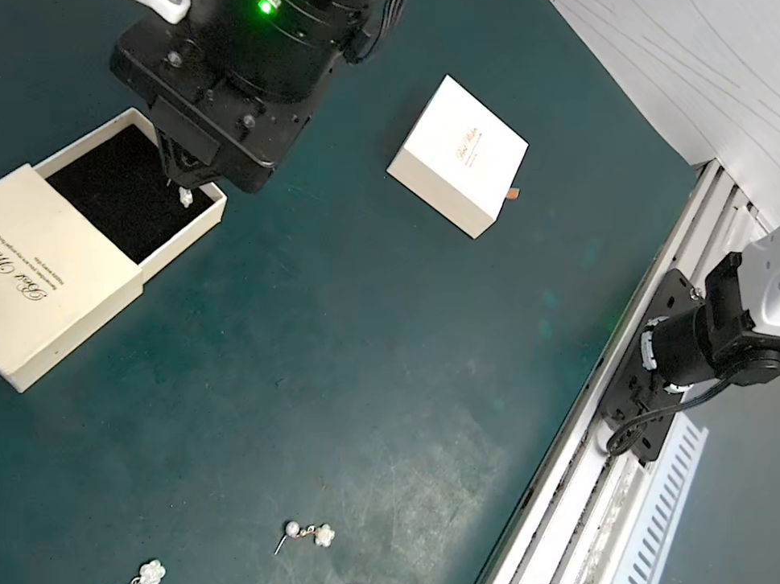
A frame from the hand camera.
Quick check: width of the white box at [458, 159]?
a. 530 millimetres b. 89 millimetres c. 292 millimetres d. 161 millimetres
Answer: b
